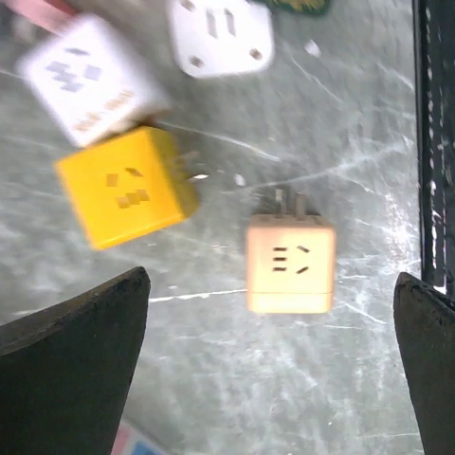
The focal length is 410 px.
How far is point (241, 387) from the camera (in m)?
0.332
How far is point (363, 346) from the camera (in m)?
0.331
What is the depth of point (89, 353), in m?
0.103
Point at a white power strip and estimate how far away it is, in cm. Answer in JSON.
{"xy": [223, 42], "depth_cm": 27.0}
